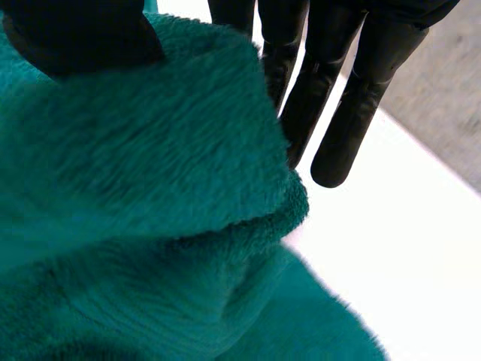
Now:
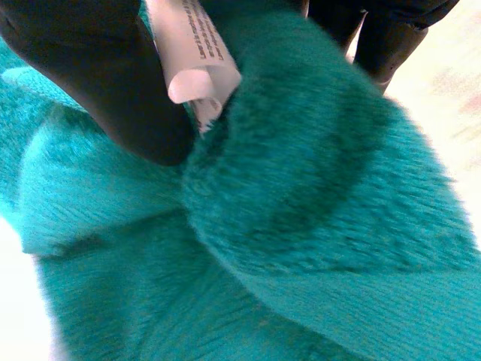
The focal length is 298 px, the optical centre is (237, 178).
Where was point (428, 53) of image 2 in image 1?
out of view
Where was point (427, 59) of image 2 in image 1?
out of view
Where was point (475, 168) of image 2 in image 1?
out of view
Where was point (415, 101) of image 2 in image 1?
out of view
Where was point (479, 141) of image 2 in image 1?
out of view
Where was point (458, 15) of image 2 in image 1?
out of view
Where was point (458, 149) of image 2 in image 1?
out of view
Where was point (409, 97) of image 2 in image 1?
out of view
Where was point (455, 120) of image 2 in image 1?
out of view
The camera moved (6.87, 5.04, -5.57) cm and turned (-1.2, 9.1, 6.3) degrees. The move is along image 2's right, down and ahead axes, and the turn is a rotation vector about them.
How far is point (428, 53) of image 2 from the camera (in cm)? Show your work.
In image 1: out of view, so can't triangulate
Depth by eye ≈ 49.5 cm
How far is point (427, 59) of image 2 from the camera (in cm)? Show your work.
In image 1: out of view, so can't triangulate
Depth by eye ≈ 49.8 cm
